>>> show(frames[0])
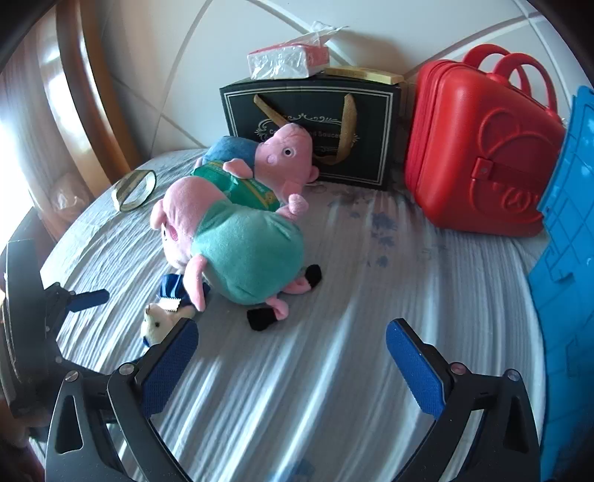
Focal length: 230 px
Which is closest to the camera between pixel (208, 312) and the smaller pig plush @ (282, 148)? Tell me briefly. That's pixel (208, 312).
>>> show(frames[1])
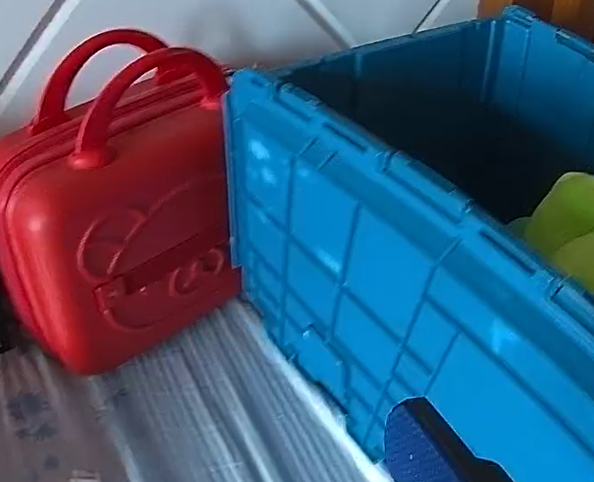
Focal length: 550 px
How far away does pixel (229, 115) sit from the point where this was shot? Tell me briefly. It's 39 centimeters away.
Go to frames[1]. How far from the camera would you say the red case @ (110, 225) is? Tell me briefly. It's about 41 centimeters away.
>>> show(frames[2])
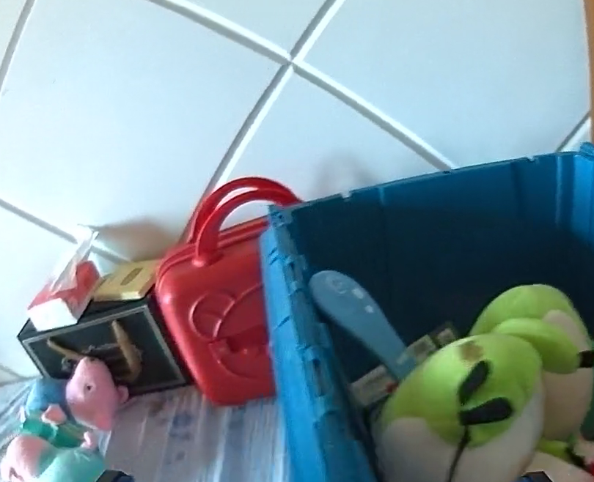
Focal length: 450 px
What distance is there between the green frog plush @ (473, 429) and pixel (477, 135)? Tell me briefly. Estimated: 56 centimeters.
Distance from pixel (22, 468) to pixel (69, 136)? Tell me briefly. Around 51 centimeters, point to point.
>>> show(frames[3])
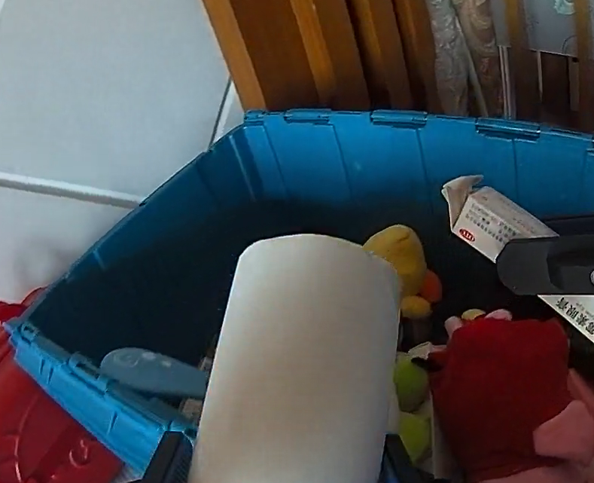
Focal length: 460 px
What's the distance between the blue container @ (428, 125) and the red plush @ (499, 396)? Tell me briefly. Just about 29 centimeters.
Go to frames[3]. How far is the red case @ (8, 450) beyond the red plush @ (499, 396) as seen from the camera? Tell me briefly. The red case @ (8, 450) sits 13 centimeters further back.
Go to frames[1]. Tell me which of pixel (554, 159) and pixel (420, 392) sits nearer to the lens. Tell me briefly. Going with pixel (420, 392).
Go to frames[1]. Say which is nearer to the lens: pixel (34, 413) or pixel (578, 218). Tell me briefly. Pixel (578, 218) is nearer the lens.
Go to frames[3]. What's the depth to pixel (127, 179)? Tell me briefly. Maybe 68 centimeters.
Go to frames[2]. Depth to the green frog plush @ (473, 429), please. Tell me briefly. Approximately 20 centimeters.
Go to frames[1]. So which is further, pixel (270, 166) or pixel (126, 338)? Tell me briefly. It would be pixel (126, 338).
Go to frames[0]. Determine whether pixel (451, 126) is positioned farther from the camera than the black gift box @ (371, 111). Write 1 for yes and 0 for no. 0
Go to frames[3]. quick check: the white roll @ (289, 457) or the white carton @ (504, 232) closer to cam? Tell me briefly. Pretty sure it's the white roll.
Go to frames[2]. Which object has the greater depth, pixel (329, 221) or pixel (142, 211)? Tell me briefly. Probably pixel (142, 211).
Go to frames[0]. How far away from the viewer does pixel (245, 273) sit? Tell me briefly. About 20 centimeters from the camera.
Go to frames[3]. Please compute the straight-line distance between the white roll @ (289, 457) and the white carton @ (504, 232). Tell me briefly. Estimated: 11 centimeters.
